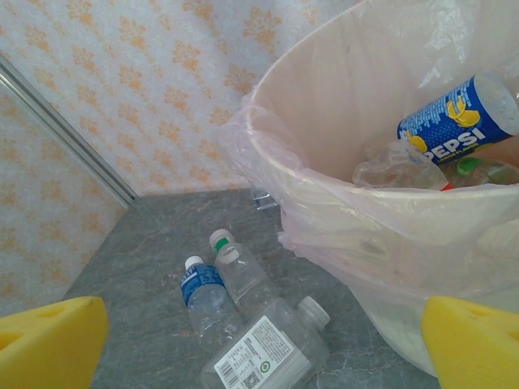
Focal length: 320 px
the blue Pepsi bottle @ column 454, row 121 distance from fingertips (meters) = 0.244
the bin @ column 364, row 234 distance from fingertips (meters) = 0.072
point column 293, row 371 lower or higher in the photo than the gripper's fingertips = lower
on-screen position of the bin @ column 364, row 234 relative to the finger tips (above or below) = above
